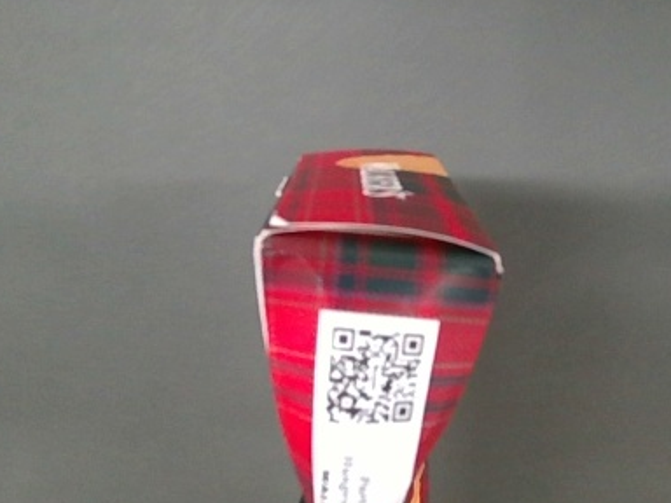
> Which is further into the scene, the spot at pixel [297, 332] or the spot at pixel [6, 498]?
the spot at pixel [6, 498]
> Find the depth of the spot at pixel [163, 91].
32.4 cm
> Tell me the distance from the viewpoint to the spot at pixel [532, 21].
30.1 cm
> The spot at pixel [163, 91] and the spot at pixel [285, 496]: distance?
21.4 cm
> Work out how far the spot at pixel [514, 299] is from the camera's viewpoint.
32.6 cm
